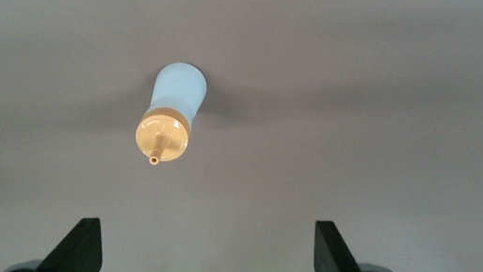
Quick check: fingertips to the bottle seen at (172, 120), along the approach axis, how far?
=> 19.8 cm
Looking at this wrist-camera photo, should the end effector go up or down to be pointed right at the bottle seen at (172, 120)?
=> up
With respect to the gripper, is the bottle seen at (172, 120) located on the left or on the right?
=> left
